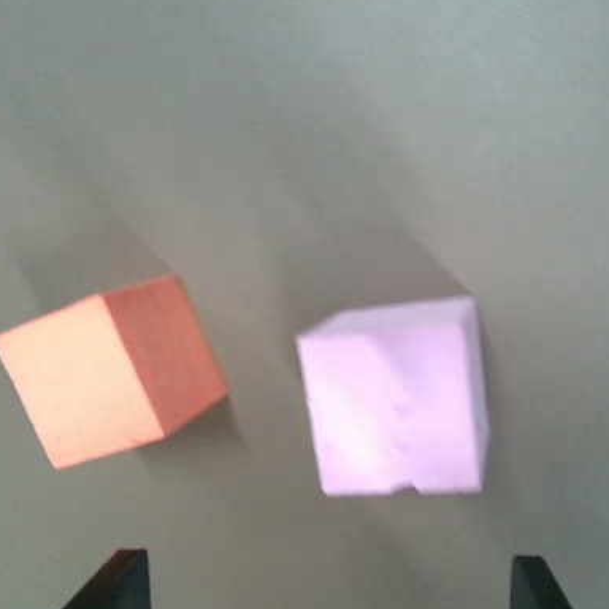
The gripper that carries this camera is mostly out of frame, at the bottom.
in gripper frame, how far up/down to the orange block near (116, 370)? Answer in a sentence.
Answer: The up/down move of the end effector in its own frame that lines it up with the orange block near (116, 370) is 1.9 inches up.
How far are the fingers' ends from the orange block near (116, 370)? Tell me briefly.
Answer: 5.1 inches away.
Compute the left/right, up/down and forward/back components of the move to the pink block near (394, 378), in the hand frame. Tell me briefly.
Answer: 0.7 inches right, 1.9 inches up and 2.2 inches forward, gripper frame.
